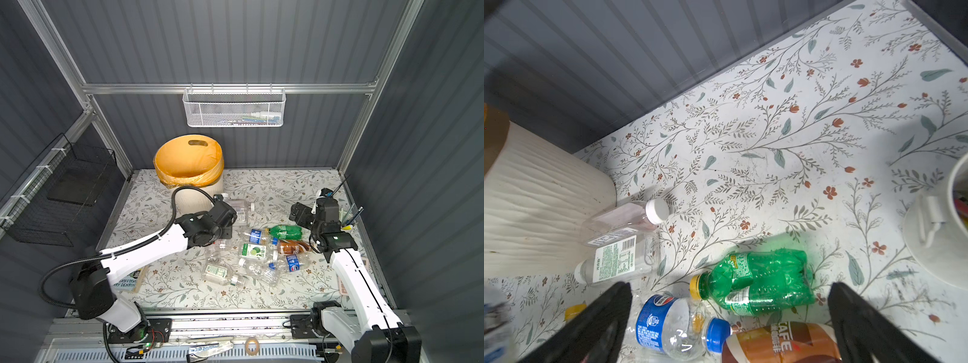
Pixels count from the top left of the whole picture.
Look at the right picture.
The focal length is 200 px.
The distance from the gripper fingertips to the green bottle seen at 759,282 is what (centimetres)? 15 centimetres from the fingertips.
